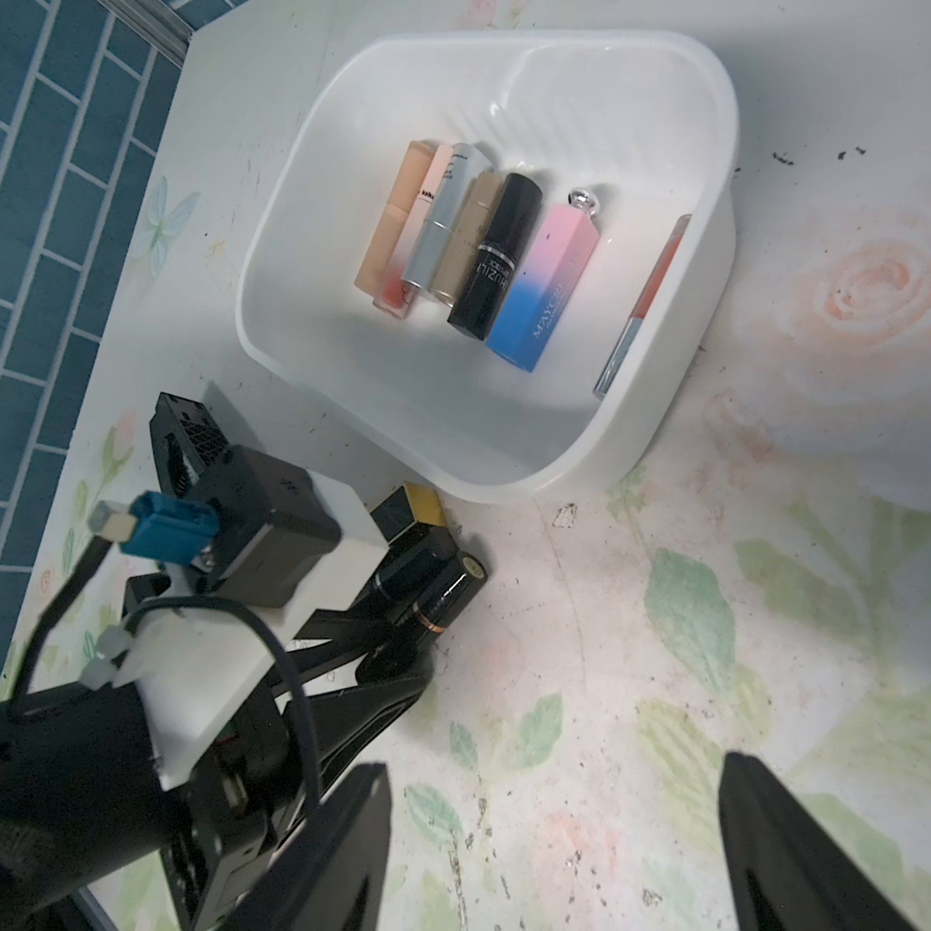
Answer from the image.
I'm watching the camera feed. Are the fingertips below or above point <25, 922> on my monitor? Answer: Above
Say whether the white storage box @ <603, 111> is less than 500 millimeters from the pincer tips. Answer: Yes
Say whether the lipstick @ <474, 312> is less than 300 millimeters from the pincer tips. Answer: Yes
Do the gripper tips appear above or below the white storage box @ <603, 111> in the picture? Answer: Below
